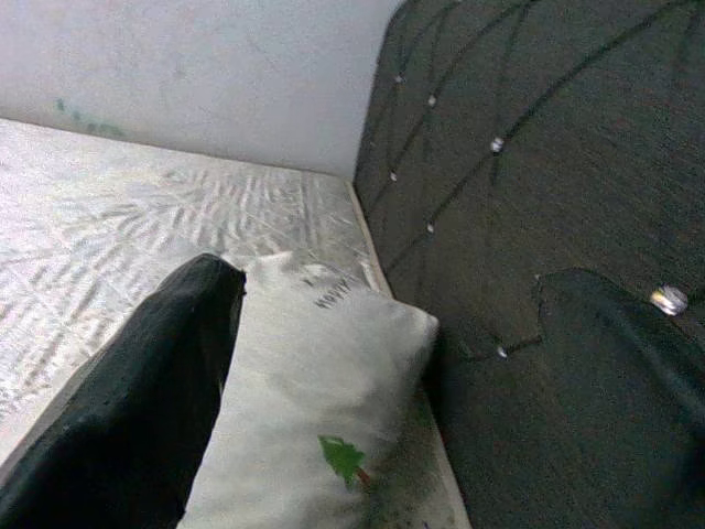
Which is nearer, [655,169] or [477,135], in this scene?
[655,169]

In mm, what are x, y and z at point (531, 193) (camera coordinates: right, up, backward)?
(181, 67, -461)

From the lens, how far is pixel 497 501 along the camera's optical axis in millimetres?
453

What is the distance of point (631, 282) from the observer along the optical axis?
328 millimetres

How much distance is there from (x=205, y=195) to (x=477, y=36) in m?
0.69

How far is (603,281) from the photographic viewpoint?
0.288 ft

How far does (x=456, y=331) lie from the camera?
1.909 ft

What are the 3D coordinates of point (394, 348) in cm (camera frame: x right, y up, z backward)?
(4.6, -10.1, -51.2)

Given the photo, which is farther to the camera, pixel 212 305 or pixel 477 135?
pixel 477 135

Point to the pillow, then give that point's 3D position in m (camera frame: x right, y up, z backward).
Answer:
(320,408), at (-0.030, -0.129, -0.392)

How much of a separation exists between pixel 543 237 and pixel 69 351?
589mm

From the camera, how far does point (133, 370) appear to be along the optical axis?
61 mm

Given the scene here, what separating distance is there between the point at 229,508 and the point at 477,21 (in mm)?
666

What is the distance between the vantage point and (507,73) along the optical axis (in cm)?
53.8

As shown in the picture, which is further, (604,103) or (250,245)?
(250,245)

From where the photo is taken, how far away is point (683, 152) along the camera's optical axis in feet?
1.00

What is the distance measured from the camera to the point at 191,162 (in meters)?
1.20

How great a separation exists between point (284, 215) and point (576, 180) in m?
0.74
